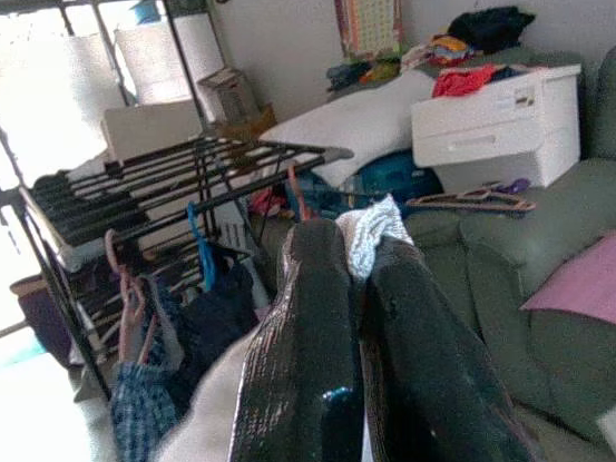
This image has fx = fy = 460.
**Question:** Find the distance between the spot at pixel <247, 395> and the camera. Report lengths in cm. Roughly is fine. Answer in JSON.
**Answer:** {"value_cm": 6}

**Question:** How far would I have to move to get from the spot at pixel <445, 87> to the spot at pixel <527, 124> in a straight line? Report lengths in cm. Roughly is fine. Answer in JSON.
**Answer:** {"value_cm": 26}

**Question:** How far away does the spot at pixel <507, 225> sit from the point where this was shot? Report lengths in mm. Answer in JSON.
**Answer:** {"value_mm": 1010}

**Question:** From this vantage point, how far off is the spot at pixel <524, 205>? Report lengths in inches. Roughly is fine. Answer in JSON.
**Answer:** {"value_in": 40}

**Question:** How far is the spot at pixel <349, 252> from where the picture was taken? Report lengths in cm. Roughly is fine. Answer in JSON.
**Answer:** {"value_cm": 8}

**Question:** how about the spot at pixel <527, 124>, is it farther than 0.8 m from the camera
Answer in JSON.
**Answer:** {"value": true}

